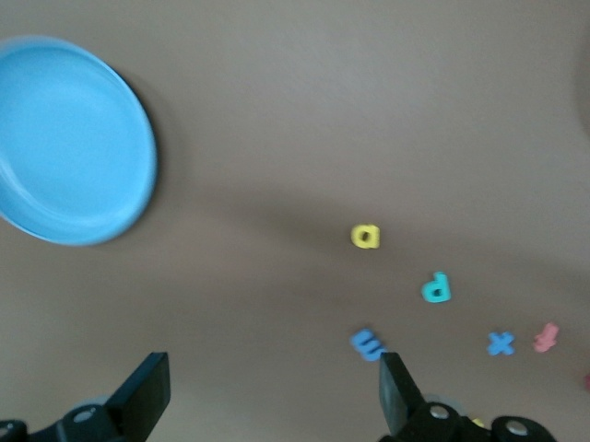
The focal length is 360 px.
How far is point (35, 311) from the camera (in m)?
0.425
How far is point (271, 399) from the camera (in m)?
0.432
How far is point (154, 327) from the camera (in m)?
0.419
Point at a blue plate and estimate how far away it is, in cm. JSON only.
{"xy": [78, 146], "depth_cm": 36.7}
